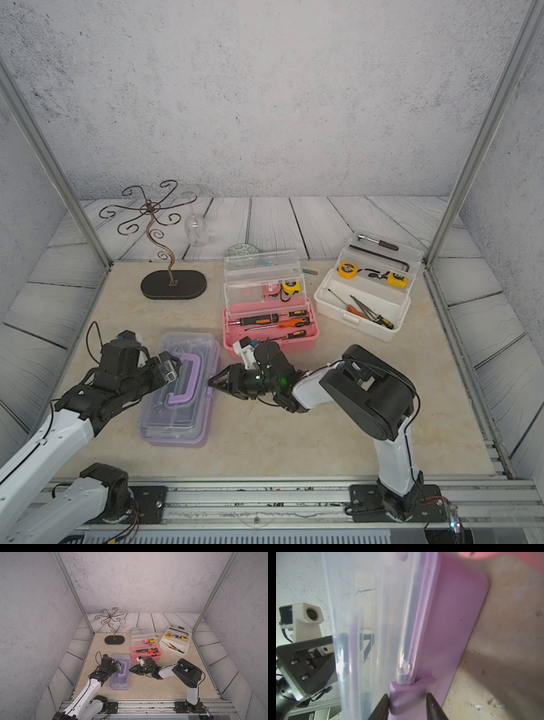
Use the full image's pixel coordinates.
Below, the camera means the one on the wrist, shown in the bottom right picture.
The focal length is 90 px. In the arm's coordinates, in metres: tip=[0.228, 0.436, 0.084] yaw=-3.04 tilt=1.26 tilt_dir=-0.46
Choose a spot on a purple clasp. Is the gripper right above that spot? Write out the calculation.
Purple clasp: pixel (406, 696)
Spot straight below the gripper: (457, 683)
Offset right in the picture ≈ 0.012 m (measured parallel to the ground, though from here the point appears left of the landing spot)
Offset up in the picture ≈ 0.004 m
Picture right, in the arm's axes = (cos(yaw), sin(yaw)) = (cos(-3.04), sin(-3.04)) = (-0.995, -0.101)
Picture up, in the arm's axes = (-sin(yaw), cos(yaw)) = (0.101, -0.995)
Move = offset right × picture right + offset up × picture up = 0.012 × (-0.995, -0.101) + 0.004 × (0.101, -0.995) = (-0.012, -0.005) m
Goal = tip + move = (0.228, 0.436) + (-0.012, -0.005) = (0.216, 0.431) m
Distance to move = √((-0.012)² + (-0.005)²) = 0.013 m
Lined up (within 0.02 m)? 0.013 < 0.02, so yes
